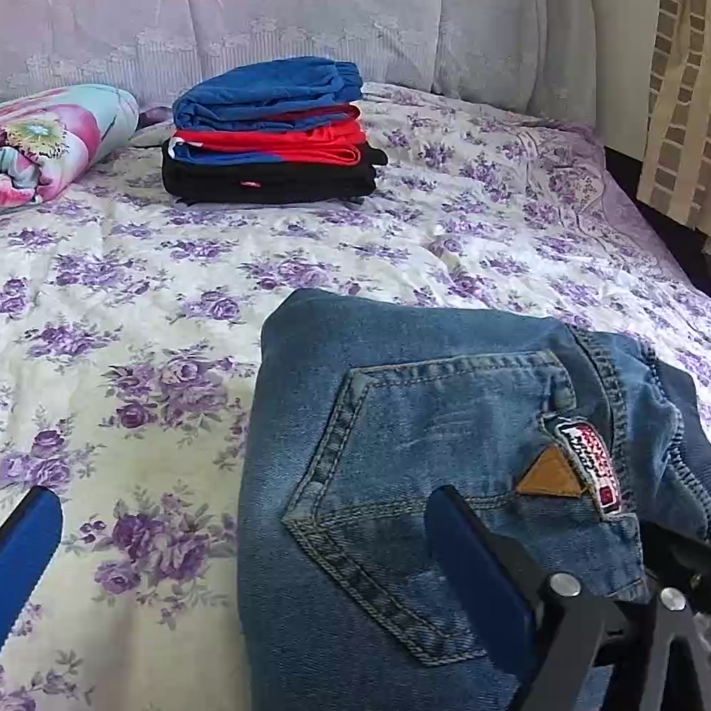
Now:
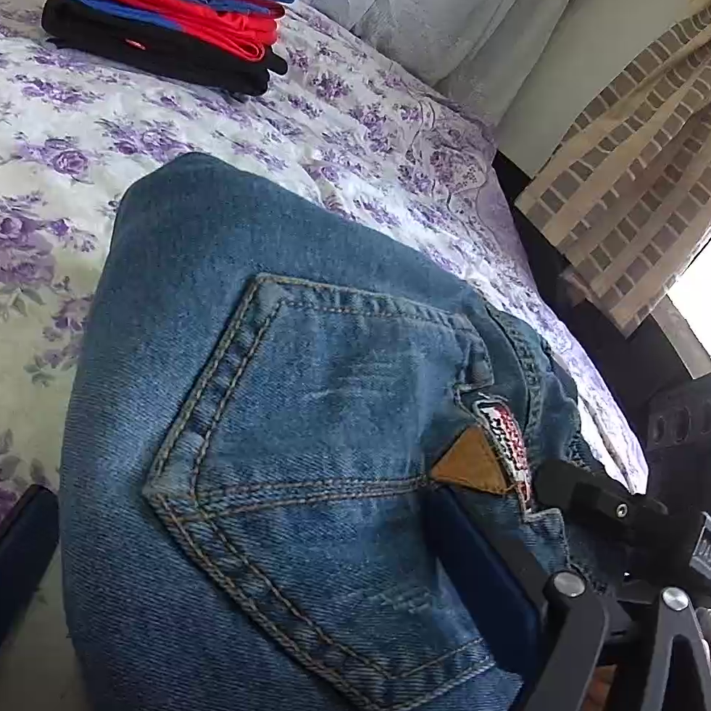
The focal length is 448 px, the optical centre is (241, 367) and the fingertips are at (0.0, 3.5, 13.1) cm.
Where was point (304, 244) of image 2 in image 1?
[382, 339]
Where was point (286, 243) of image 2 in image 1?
[368, 343]
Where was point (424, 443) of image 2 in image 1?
[510, 466]
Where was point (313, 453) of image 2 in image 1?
[399, 483]
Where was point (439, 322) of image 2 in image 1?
[516, 364]
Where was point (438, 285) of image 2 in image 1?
[515, 332]
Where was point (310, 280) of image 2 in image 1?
[391, 364]
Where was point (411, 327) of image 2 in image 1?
[483, 377]
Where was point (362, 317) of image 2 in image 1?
[439, 381]
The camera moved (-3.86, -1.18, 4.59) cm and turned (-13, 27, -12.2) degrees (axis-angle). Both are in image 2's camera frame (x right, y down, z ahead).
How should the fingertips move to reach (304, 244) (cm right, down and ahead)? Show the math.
In image 1: (382, 339)
Lens distortion: small
With the camera's turn undone = (382, 339) rotated by (13, -27, 12.2) degrees = (181, 244)
Disparity in x = 181 - 304 = -123 px
Pixels from centre = 181 - 241 = -60 px
Depth = (focal length × move right - pixels from centre × move ahead) / disparity = (448 × (-3.86) - (-60) × 4.59) / (-123) = (-1729.28 - (-275.4)) / (-123) = -1453.88 / (-123) = 11.8 cm
Right of the camera = (x - centre x) × depth / focal length = (304 - 241) × 11.8 / 448 = 1.7 cm
Down from the camera = (y - centre y) × depth / focal length = (244 - 367) × 11.8 / 448 = -3.2 cm
From the fingertips = (right, down, depth) - fingertips = (1.7, -3.2, 11.8) - (0.0, 3.5, 13.1) = (1.7, -6.7, -1.3) cm
Would closing now pinch that exact spot? no
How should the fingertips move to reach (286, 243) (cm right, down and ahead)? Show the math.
In image 1: (368, 343)
Lens distortion: small
With the camera's turn undone = (368, 343) rotated by (13, -27, 12.2) degrees = (167, 244)
Disparity in x = 167 - 286 = -119 px
Pixels from centre = 167 - 241 = -74 px
Depth = (focal length × move right - pixels from centre × move ahead) / disparity = (448 × (-3.86) - (-74) × 4.59) / (-119) = (-1729.28 - (-339.66)) / (-119) = -1389.62 / (-119) = 11.7 cm
Right of the camera = (x - centre x) × depth / focal length = (286 - 241) × 11.7 / 448 = 1.2 cm
Down from the camera = (y - centre y) × depth / focal length = (243 - 367) × 11.7 / 448 = -3.2 cm
From the fingertips = (right, down, depth) - fingertips = (1.2, -3.2, 11.7) - (0.0, 3.5, 13.1) = (1.2, -6.7, -1.4) cm
Would closing now pinch that exact spot? no
